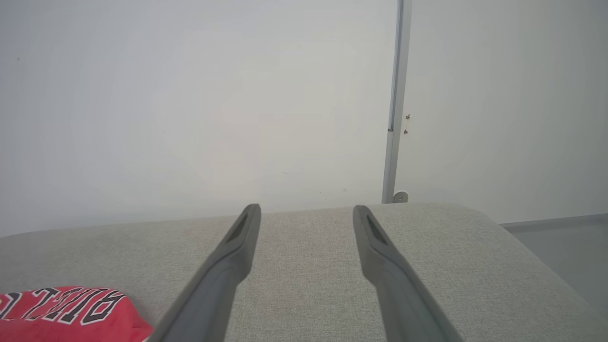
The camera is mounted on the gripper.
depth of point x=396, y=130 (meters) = 0.583
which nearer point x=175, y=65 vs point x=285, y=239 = point x=285, y=239
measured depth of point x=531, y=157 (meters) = 0.660
